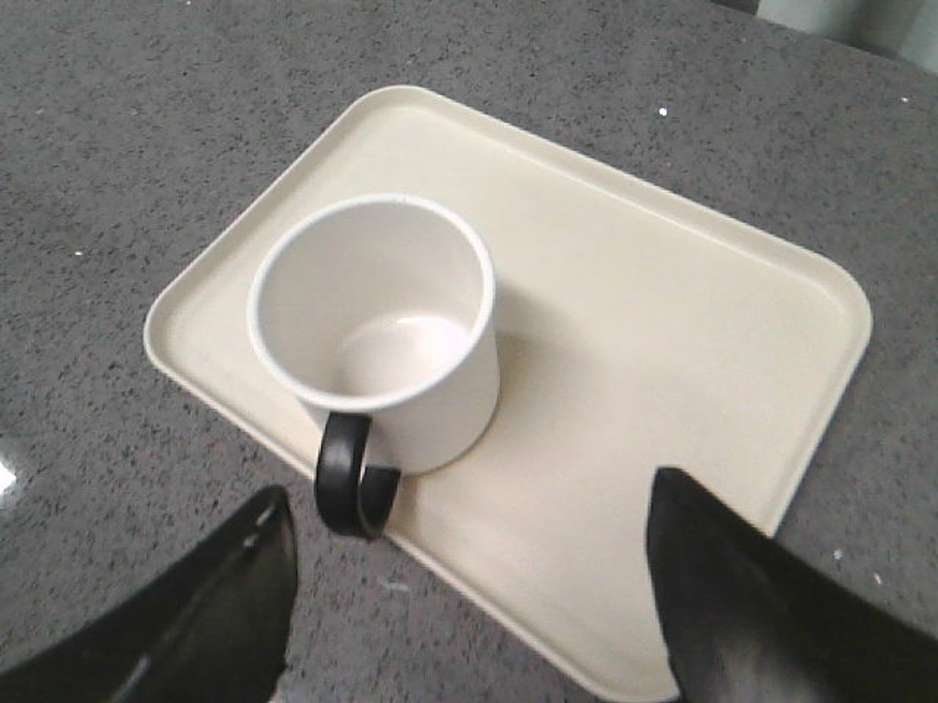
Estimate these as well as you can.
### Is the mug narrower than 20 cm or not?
yes

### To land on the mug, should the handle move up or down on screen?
up

